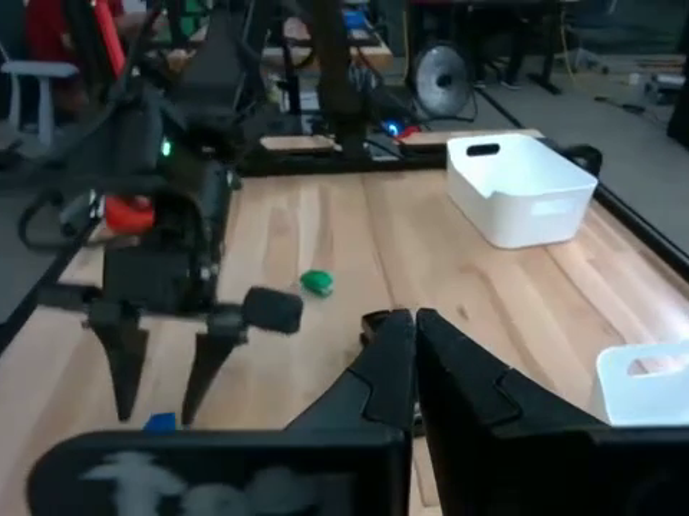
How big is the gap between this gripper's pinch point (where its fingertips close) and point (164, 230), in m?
0.26

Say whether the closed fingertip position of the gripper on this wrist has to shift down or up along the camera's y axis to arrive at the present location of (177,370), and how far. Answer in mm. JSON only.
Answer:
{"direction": "down", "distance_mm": 82}

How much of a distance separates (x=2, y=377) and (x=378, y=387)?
1.576 ft

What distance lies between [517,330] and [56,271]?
1.709 feet

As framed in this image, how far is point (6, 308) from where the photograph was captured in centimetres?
183.4

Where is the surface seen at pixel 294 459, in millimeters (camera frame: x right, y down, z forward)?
(-4, 15, 36)

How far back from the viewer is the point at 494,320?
467 millimetres

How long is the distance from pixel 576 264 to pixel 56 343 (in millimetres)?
562

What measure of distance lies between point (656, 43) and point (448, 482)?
5.71m

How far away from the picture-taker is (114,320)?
0.33m

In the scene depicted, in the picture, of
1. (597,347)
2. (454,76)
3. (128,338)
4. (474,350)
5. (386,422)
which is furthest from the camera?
(454,76)

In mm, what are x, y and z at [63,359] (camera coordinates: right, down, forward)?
(-256, 93, 446)

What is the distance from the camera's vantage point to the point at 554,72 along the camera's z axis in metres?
4.34

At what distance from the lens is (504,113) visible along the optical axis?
3.57 meters

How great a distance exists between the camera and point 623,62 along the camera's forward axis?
4261mm

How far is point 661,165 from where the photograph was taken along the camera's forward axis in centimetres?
276.0

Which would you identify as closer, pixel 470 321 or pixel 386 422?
pixel 386 422

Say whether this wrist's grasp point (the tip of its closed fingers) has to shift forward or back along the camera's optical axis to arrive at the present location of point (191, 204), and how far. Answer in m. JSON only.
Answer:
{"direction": "forward", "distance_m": 0.223}

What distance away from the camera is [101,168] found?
0.29m

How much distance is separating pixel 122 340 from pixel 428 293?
11.79 inches

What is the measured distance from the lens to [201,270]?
333 millimetres

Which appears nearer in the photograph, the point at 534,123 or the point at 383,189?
the point at 383,189

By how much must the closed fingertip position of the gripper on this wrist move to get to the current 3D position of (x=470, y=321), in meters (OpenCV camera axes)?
(0.109, 0.047, 0.360)

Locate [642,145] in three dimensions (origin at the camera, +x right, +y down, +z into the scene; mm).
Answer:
(2040, -772, 3027)

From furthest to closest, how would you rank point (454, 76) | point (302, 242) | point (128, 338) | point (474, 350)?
point (454, 76) → point (302, 242) → point (128, 338) → point (474, 350)

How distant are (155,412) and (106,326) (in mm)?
98

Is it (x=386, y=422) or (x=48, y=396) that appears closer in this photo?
(x=386, y=422)
